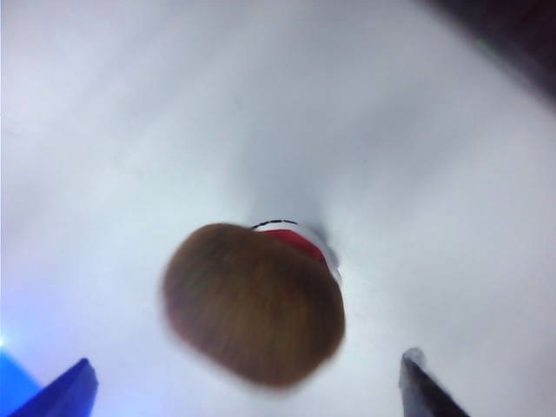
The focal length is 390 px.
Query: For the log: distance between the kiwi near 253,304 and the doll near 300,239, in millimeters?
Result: 68 millimeters
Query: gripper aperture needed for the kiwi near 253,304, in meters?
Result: 0.048 meters
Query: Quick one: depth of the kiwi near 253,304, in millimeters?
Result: 131 millimeters
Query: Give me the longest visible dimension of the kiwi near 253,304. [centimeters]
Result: 6.8 centimeters
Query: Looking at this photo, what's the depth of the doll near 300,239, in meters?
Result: 0.195 meters
